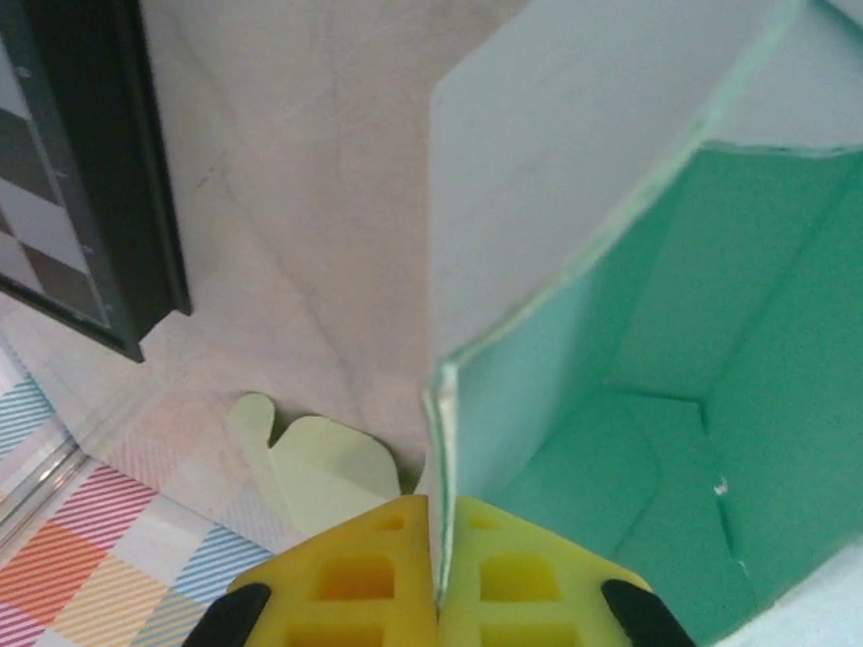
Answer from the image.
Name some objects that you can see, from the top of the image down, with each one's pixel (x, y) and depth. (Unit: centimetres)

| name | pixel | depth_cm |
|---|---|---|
| black checkered board | [42, 254] | 24.8 |
| colorful checkered cloth | [111, 561] | 63.0 |

